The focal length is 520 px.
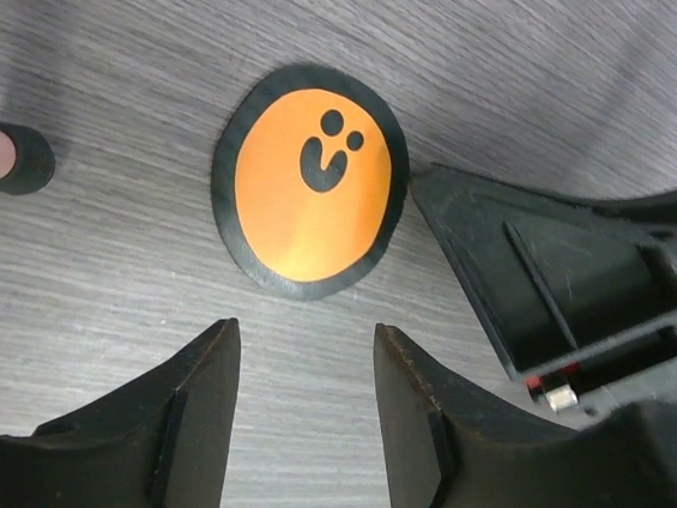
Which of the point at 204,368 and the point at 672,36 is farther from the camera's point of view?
the point at 672,36

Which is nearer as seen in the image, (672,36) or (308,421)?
(308,421)

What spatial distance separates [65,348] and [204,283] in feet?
0.178

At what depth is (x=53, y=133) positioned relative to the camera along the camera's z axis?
0.156 metres

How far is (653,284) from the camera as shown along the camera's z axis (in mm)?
175

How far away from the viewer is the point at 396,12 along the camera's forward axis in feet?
0.637

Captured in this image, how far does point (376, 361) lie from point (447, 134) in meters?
0.123

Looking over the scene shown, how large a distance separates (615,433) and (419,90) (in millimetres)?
190

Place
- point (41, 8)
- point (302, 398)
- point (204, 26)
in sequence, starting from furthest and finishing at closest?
point (302, 398) > point (204, 26) > point (41, 8)

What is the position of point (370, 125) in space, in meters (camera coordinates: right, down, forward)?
(0.012, -0.050, 0.203)

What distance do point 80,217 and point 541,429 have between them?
0.504ft

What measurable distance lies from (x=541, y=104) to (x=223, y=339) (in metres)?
0.189

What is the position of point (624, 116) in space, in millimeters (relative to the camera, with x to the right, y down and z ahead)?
(144, -69, 267)

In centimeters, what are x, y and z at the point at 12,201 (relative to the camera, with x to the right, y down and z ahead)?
(-10.3, -1.6, 15.7)

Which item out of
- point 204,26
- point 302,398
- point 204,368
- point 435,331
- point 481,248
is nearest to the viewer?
point 204,368

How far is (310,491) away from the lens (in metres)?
0.258

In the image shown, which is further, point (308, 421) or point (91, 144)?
point (308, 421)

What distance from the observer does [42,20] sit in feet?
0.480

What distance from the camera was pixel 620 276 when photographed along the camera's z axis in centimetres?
17.8

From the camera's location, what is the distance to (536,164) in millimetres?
251

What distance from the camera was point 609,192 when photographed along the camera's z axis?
11.07 inches

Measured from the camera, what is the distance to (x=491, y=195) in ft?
0.596

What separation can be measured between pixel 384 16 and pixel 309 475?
0.209m
